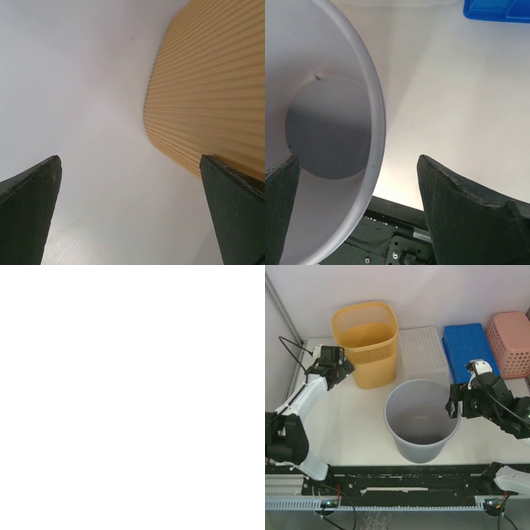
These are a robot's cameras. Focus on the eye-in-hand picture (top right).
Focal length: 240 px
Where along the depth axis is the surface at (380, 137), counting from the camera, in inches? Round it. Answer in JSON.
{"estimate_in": 6}
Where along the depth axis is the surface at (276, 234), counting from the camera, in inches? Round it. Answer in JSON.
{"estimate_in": 4}
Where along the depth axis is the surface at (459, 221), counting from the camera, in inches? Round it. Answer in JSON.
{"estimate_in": 4}
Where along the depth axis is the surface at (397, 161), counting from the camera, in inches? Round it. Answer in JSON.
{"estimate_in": 17}
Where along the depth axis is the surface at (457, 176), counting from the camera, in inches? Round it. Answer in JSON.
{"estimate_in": 4}
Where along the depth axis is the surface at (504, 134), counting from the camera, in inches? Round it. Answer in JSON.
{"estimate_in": 16}
